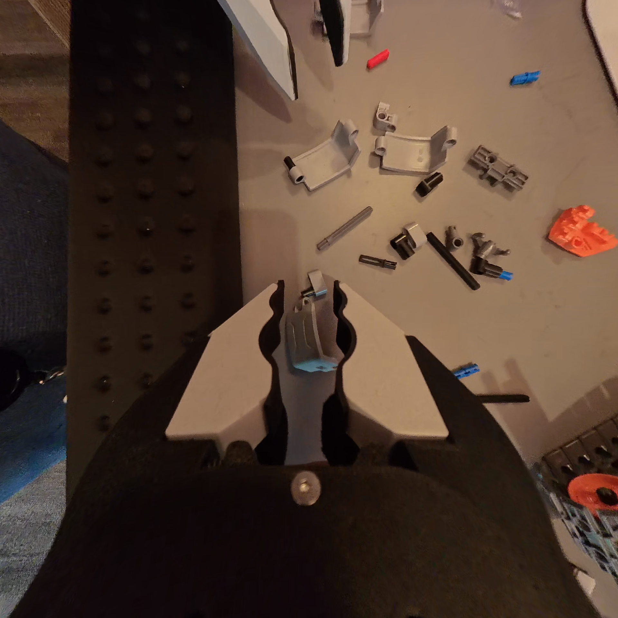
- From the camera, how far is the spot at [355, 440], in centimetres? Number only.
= 7.5
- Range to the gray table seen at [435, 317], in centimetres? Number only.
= 16.7
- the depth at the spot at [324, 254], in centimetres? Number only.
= 16.9
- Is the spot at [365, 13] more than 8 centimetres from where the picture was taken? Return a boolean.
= true
